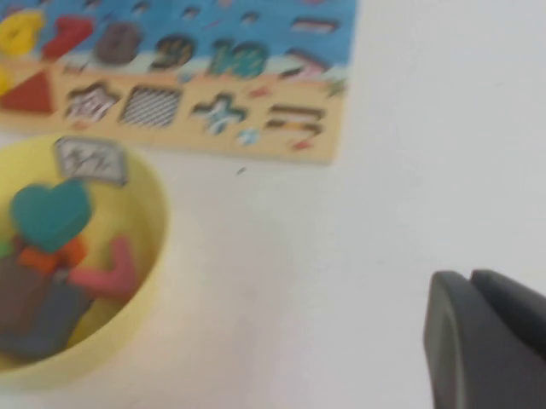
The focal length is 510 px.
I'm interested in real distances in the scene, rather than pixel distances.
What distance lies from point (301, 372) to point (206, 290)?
0.208 feet

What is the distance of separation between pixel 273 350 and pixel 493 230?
0.462 feet

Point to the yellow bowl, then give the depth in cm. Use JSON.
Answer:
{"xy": [146, 256], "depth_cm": 26.9}

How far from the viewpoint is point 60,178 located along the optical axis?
0.282 meters

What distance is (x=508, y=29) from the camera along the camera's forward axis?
0.399 m

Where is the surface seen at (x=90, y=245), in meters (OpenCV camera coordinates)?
(-0.094, 0.019, 0.279)

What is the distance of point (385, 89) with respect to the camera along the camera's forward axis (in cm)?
35.8

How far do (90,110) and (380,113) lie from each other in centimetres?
19.3

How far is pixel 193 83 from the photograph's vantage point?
1.174 feet

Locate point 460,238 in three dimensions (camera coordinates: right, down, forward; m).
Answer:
(0.106, 0.015, 0.284)

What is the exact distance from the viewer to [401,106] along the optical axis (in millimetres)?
348

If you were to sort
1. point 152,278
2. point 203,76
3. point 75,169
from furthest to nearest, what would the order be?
point 203,76
point 75,169
point 152,278

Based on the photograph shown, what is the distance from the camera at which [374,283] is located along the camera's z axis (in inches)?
10.54

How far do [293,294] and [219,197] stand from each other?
0.076 m

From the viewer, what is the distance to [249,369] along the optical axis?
0.240 meters

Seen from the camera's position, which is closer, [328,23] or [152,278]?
[152,278]

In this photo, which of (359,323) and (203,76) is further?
(203,76)

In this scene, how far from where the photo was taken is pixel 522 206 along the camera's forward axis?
29.7cm
